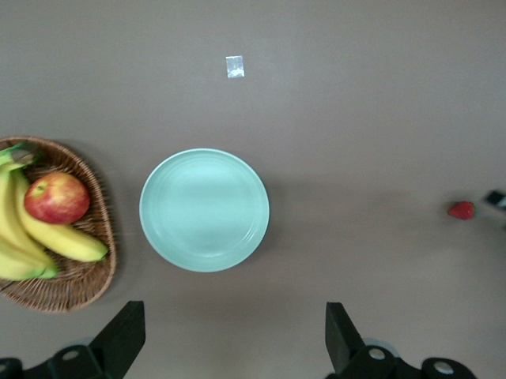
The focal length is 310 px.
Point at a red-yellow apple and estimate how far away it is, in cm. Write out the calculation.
Location: (57, 199)
Endpoints: (57, 171), (57, 223)
Size in the image = 223 − 171 = 52 px
Actual size ≈ 7.1 cm
Distance from the camera = focal length × actual size / size in the image = 310 × 7.1 / 52 = 42.3 cm
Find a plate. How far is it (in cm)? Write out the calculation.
Location: (204, 204)
Endpoints: (140, 210), (269, 210)
Size in the image = 269 − 140 = 129 px
Actual size ≈ 19.7 cm
Distance from the camera = focal length × actual size / size in the image = 310 × 19.7 / 129 = 47.3 cm
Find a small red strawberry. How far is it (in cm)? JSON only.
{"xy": [462, 209], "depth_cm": 49.1}
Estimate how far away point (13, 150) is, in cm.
38.6
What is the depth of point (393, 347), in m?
0.564
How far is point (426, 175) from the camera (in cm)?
49.6
